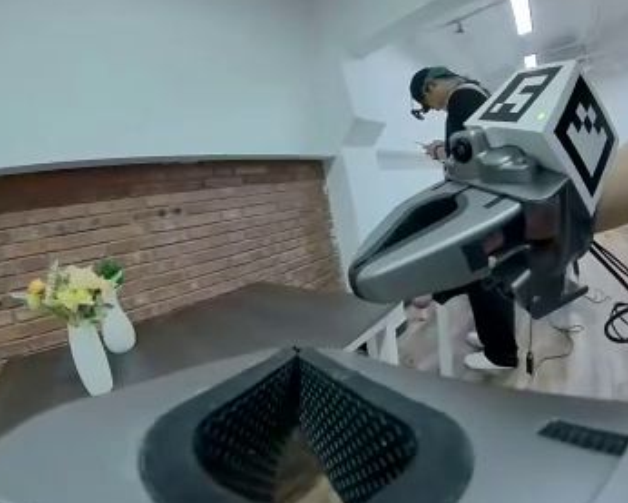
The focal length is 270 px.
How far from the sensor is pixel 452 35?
2.738 metres

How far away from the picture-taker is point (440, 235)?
0.489 feet

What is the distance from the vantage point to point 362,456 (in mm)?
80

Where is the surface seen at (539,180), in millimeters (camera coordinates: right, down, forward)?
(131, -37, 130)

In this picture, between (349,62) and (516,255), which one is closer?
(516,255)

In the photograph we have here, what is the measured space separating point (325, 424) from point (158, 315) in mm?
1235

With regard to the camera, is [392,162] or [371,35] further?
[392,162]

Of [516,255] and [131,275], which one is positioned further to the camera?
[131,275]

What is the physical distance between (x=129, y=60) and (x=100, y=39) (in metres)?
0.168

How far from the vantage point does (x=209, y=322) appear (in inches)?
38.59

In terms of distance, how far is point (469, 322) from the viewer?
78.80 inches

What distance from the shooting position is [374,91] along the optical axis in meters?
1.759

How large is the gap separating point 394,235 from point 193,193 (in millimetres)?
1255

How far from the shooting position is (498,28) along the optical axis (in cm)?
252.5

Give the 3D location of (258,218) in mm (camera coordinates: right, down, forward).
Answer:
(-310, -181, 1498)

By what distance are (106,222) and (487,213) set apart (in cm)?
125.6

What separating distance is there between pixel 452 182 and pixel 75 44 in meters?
1.406

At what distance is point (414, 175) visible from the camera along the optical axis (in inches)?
109.53

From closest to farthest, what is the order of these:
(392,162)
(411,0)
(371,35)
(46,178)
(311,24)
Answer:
1. (46,178)
2. (411,0)
3. (371,35)
4. (311,24)
5. (392,162)

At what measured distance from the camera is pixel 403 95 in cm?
271.5

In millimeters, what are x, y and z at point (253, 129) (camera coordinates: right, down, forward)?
(-314, -630, 1307)

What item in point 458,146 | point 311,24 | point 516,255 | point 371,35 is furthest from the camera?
point 311,24

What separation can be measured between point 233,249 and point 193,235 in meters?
0.228
